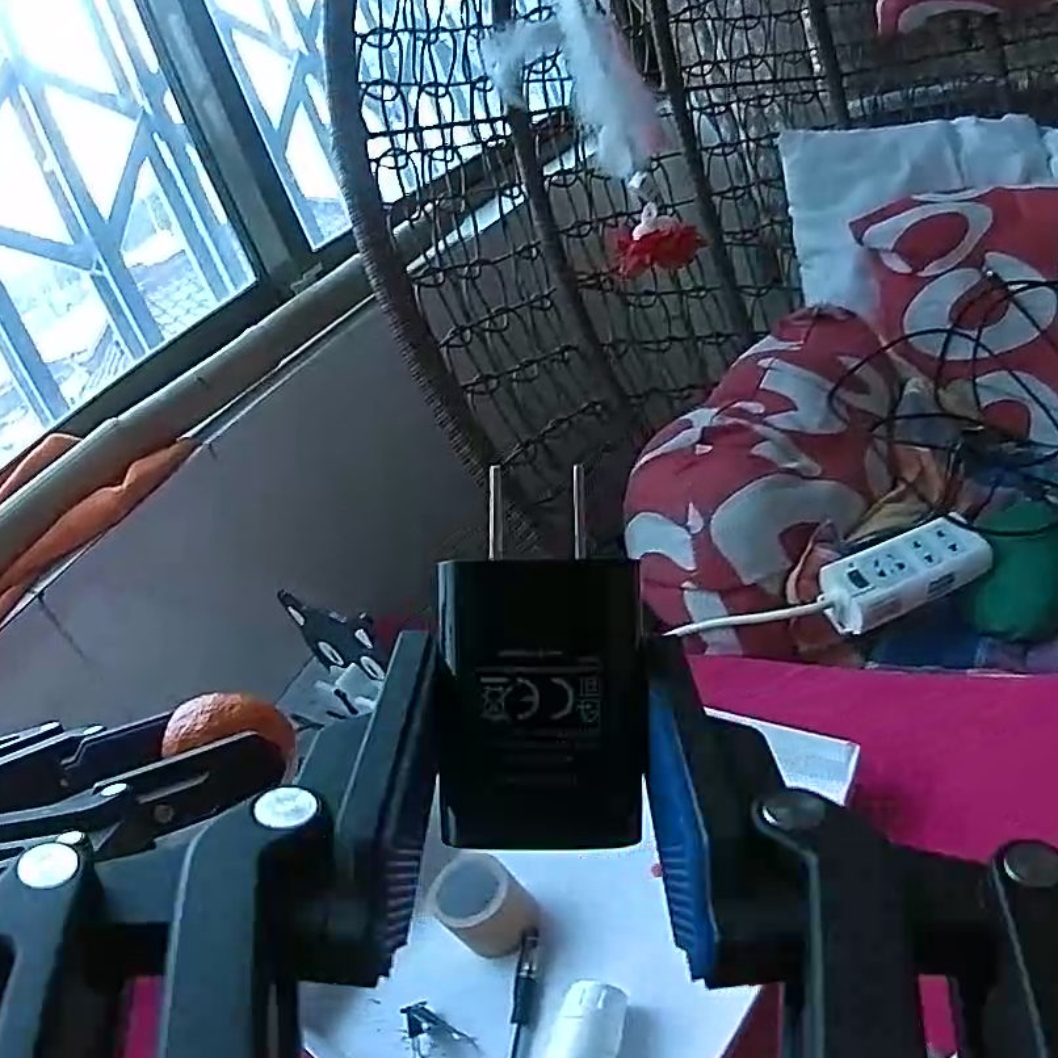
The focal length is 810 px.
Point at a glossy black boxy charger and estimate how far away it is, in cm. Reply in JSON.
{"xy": [541, 700], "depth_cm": 11.1}
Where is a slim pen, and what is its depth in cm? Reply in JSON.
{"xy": [520, 1027], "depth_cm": 37.3}
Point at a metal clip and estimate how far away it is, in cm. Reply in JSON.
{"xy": [432, 1028], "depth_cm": 37.4}
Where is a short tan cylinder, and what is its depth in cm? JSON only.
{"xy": [482, 903], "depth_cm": 41.8}
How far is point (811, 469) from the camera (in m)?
0.638
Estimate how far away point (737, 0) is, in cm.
81.6
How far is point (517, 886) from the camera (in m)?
0.429
